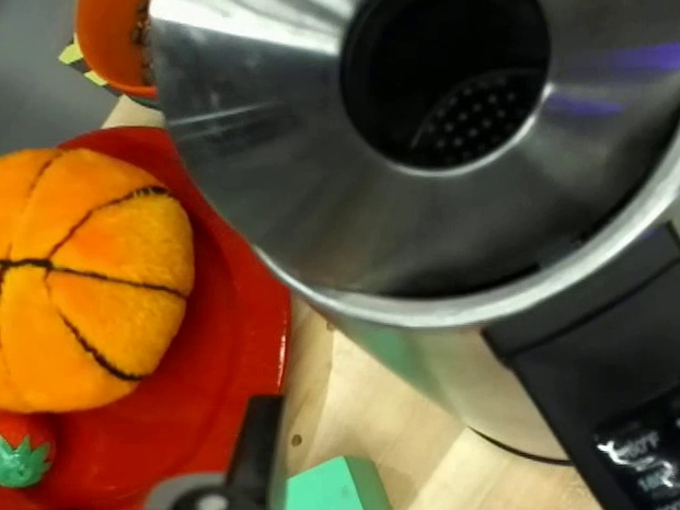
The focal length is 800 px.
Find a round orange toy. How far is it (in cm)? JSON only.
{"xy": [50, 279], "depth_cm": 37.2}
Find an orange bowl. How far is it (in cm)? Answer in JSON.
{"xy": [107, 9], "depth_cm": 45.0}
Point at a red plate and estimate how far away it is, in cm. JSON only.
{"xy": [226, 343], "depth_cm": 42.7}
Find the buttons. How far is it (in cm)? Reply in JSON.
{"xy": [675, 485], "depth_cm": 15.5}
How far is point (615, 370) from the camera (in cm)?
15.6
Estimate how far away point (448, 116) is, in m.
0.149
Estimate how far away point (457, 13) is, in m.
0.141
